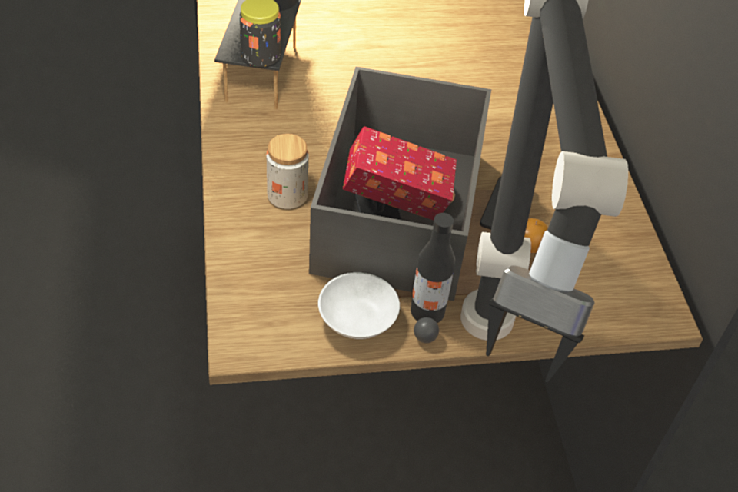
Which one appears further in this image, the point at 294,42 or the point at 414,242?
the point at 294,42

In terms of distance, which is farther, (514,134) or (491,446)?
(491,446)

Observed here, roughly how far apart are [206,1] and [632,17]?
952 millimetres

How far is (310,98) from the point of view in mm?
2020

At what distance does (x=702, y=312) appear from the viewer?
1.71 metres

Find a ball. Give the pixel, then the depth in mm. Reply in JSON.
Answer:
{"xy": [426, 330], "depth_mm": 1592}

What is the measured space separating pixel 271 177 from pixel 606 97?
793 millimetres

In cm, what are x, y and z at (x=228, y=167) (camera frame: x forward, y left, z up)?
(186.8, 27.1, 15.1)

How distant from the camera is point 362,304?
1.66 metres

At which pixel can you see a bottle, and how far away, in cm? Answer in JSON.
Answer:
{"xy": [434, 272], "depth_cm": 154.4}

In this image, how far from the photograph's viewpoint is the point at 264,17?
5.881 ft

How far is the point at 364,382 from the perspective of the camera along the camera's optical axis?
2602mm

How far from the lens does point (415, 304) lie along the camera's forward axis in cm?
162.7

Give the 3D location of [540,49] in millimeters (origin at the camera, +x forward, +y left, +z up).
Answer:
(1316, -233, 267)

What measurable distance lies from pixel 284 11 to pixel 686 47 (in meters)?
0.81

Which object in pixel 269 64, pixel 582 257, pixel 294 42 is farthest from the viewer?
pixel 294 42

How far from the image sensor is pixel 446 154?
1.93m

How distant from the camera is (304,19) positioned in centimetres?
219.9

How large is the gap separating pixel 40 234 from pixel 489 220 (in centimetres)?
160.9
